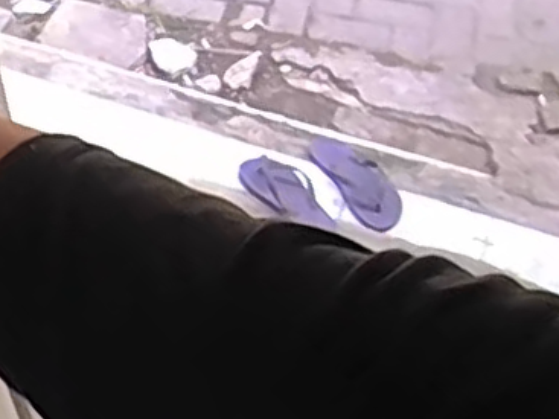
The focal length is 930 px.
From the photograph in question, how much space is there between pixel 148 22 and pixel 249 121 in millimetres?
420

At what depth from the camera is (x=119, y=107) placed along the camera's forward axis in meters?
2.02

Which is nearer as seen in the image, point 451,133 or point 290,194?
point 290,194

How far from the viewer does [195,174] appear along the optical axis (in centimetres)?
203.9

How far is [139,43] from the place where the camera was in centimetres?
213.7

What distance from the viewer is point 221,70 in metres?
2.10

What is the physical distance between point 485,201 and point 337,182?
0.975ft

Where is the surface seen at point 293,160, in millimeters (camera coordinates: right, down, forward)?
(27, -98, 1890)

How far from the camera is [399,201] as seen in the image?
1790 millimetres

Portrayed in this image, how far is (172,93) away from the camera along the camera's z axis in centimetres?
200.7

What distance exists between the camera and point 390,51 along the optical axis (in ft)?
7.03

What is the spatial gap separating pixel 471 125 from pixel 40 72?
3.106 feet

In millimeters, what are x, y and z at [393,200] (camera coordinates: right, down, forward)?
(217, -17, 1788)

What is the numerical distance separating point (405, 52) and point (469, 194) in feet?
1.42

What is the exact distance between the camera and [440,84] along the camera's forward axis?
80.95 inches

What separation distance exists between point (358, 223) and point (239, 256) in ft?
4.96

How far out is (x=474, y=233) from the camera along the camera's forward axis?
178.5cm

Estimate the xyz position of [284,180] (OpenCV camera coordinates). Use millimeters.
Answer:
(8, -55, 1790)

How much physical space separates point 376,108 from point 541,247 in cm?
46.7
